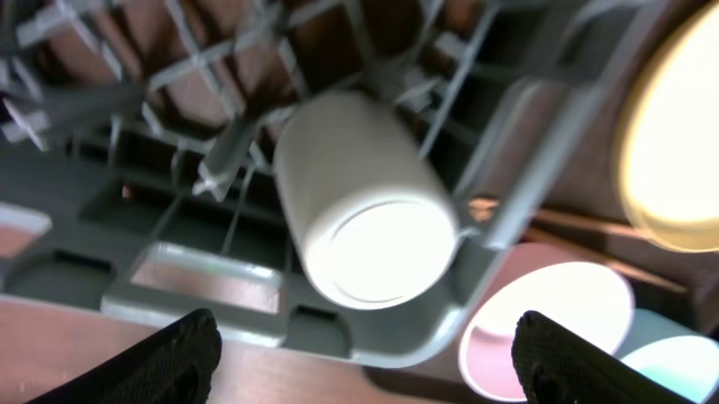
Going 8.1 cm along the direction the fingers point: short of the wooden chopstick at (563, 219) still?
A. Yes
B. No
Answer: A.
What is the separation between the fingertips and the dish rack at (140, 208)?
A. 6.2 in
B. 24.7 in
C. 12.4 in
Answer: A.
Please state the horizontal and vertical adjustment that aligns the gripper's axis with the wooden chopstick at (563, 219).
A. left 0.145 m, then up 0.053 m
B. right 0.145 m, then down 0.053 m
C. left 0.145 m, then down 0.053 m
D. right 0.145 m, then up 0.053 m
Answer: B.
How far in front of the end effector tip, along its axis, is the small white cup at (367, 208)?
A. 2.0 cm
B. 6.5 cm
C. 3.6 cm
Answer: C.
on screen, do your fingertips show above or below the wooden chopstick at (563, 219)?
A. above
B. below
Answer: B.
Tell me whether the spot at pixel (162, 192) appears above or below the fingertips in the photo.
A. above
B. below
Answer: A.
